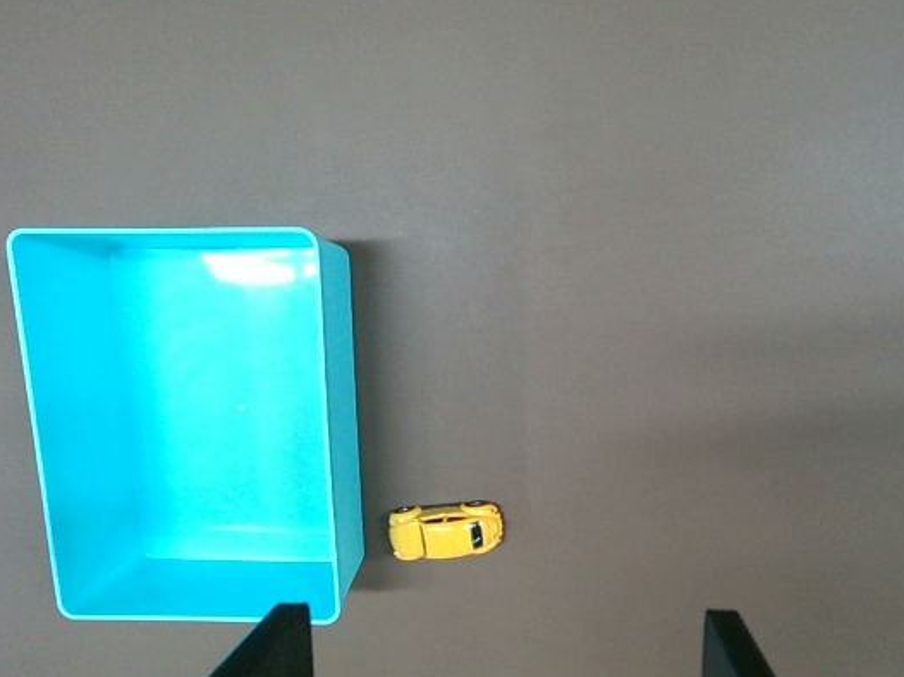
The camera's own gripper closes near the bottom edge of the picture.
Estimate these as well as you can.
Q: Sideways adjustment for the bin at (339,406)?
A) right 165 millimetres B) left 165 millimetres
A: B) left 165 millimetres
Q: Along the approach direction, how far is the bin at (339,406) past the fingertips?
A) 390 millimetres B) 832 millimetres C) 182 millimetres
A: A) 390 millimetres
